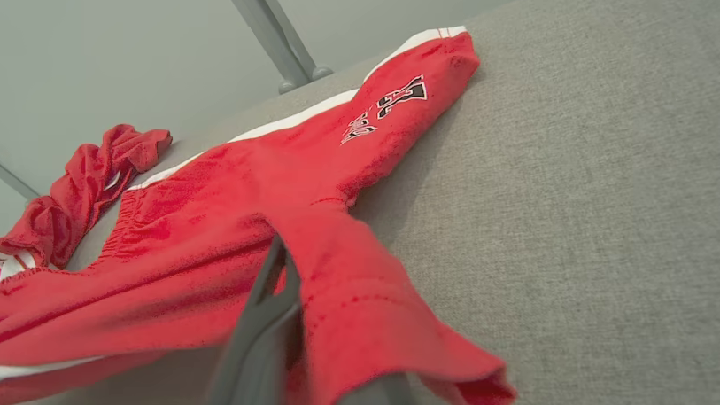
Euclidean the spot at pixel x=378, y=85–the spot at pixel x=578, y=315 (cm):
18
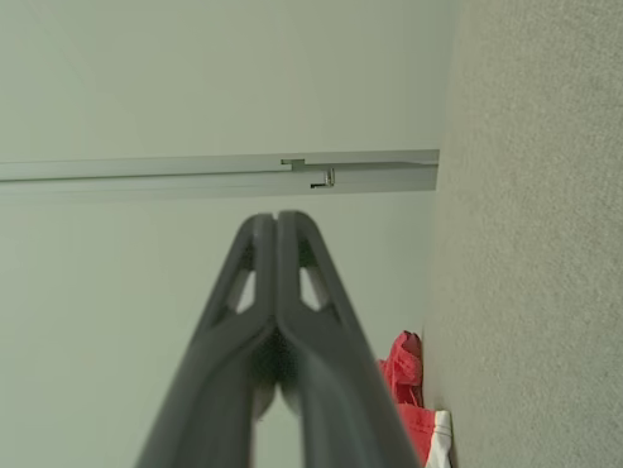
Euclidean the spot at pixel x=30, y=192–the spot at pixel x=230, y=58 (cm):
36
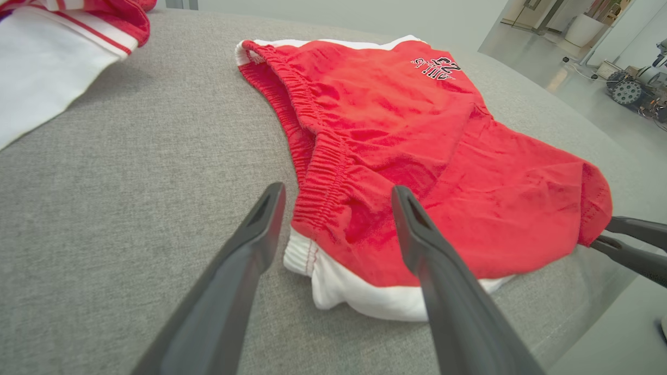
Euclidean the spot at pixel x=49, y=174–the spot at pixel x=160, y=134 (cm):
6
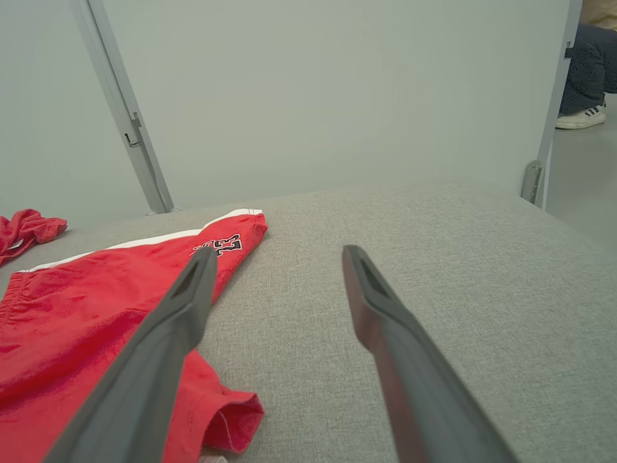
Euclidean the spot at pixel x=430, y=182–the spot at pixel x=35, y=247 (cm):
60
